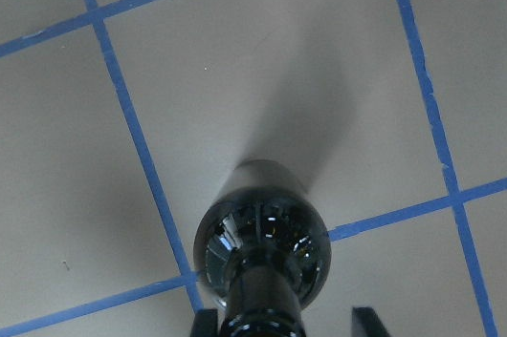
1. lateral/vertical alignment correction for the bottle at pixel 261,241
I need it in centimeters.
Move 0.8 cm to the left and 2.0 cm up to align with the bottle.
2. Would the bottle remain out ahead of the end effector after it moves 10 cm forward? (yes/no)
No
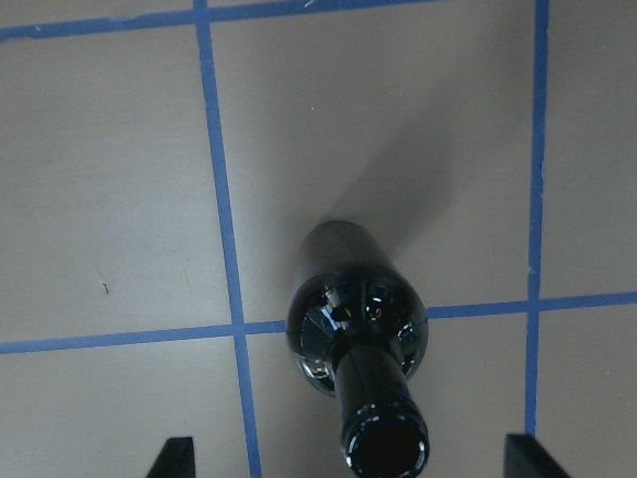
3. lateral/vertical alignment correction for the bottle
I need it in centimeters.
Move 1.0 cm to the right and 2.4 cm up to align with the bottle.
4. Would the bottle remain out ahead of the end effector after it moves 10 cm forward? (yes/no)
No
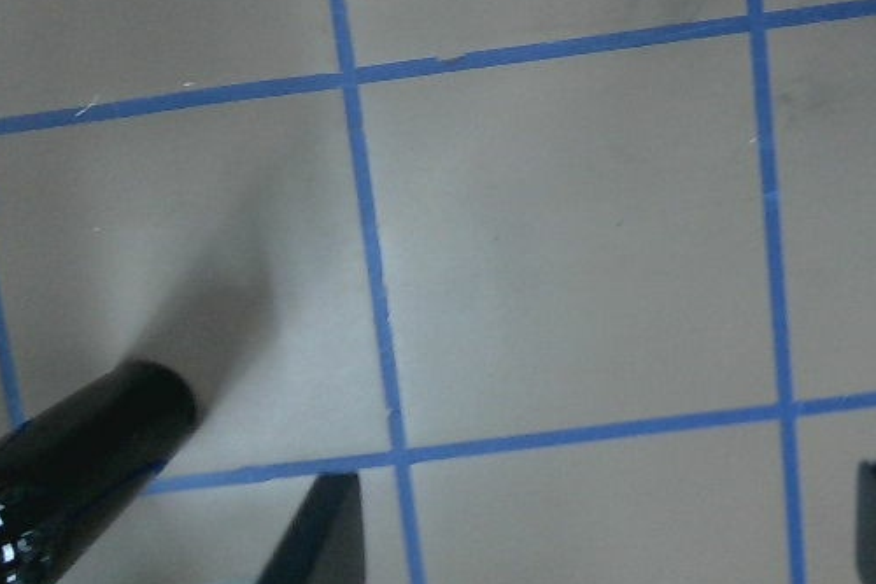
5. Would the bottle at pixel 58,477 remain out ahead of the end effector after it moves 50 cm forward? (yes/no)
No
